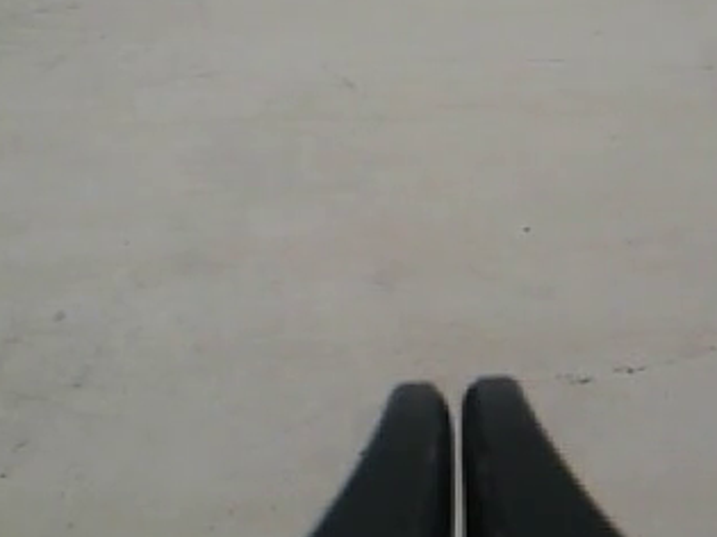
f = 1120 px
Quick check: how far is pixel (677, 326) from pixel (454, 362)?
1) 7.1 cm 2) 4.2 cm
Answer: 1) 7.1 cm
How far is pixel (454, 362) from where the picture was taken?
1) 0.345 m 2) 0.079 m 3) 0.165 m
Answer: 1) 0.345 m
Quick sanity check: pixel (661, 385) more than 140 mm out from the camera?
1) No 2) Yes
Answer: 2) Yes
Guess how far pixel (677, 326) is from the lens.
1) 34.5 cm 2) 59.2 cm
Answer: 1) 34.5 cm
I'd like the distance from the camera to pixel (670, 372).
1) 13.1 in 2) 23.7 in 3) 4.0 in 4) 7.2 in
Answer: 1) 13.1 in
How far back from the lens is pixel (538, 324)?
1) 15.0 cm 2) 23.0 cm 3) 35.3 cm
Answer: 3) 35.3 cm
